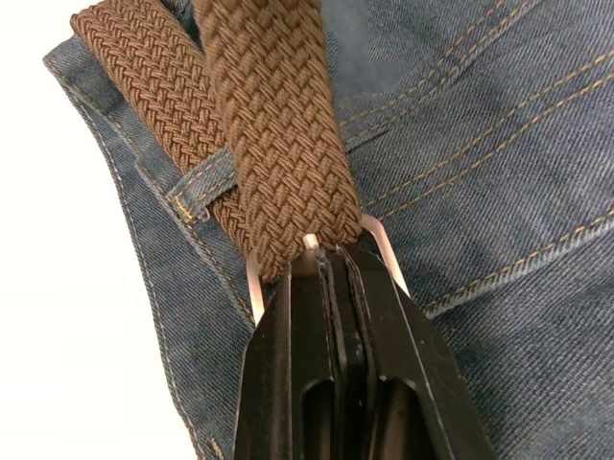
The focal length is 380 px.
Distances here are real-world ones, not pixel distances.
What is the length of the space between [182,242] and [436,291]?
8.2 cm

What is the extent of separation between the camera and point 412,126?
0.391 feet

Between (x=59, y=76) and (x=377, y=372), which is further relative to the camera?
(x=59, y=76)

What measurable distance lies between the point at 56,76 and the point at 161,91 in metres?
0.062

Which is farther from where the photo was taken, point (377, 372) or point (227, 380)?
point (227, 380)

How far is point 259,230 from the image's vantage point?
0.303 feet

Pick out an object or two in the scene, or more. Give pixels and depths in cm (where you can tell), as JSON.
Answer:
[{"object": "buckle", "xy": [385, 251]}, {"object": "strap", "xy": [270, 144], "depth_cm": 9.0}]

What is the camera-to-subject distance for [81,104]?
0.505 feet

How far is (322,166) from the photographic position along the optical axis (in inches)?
3.57

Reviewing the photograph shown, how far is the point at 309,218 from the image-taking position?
9.0 cm

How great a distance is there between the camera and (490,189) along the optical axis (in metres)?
0.103

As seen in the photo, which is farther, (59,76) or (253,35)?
(59,76)

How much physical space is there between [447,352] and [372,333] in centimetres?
1.3

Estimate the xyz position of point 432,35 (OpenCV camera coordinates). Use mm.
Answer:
(42, -64, 125)

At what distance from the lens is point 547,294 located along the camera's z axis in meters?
0.092

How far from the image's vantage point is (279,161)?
0.090 meters

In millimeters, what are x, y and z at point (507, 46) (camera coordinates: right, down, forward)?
(62, -55, 114)

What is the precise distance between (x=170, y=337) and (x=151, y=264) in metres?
0.028
